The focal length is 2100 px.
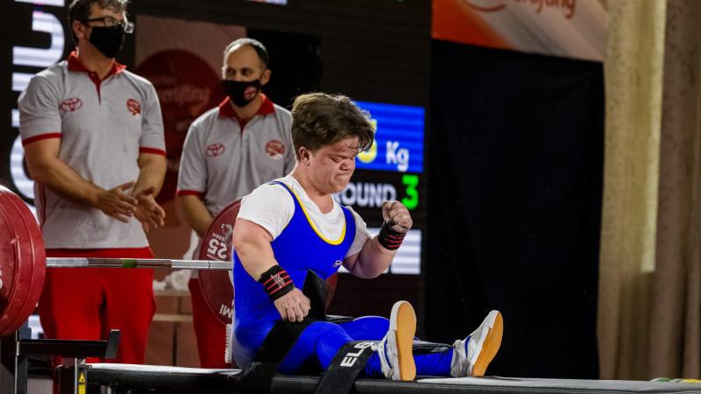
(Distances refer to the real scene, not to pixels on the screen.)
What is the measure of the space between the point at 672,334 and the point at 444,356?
701 centimetres

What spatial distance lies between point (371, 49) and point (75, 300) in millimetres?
3116

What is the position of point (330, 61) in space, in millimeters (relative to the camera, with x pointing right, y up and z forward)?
(-102, 698, 10828)

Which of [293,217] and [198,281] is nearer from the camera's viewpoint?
[293,217]

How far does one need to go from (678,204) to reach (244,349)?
6.88 m

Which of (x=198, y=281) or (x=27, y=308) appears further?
(x=198, y=281)

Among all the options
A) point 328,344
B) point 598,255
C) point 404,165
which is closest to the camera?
point 328,344

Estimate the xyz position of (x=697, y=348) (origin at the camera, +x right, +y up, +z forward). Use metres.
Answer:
(2.06, -0.90, 12.45)

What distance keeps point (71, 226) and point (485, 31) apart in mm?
4330

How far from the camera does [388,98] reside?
1127cm

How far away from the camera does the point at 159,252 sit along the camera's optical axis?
978 cm

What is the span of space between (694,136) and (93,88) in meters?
4.94

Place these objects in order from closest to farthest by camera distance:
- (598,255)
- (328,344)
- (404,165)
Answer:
(328,344)
(404,165)
(598,255)

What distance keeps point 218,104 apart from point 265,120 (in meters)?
0.25

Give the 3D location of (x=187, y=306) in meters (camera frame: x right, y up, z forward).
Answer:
(-0.77, -0.52, 9.99)

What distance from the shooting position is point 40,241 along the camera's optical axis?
20.7ft

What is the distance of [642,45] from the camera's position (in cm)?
1362

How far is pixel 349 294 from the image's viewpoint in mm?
11008

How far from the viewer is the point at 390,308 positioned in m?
11.2

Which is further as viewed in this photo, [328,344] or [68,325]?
[68,325]

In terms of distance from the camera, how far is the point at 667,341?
1271cm

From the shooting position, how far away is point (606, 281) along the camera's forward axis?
44.2 feet

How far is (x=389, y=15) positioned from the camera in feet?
37.0
